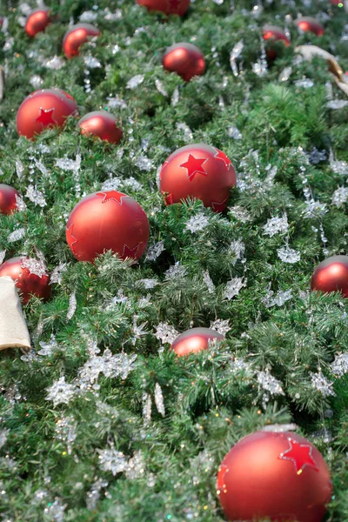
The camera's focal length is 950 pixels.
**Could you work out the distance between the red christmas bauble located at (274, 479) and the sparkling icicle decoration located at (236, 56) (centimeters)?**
About 170.0cm

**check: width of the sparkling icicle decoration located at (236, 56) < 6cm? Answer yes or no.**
Yes

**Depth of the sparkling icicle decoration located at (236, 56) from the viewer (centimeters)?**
About 296.4cm

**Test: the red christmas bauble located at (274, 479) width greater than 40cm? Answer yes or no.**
No

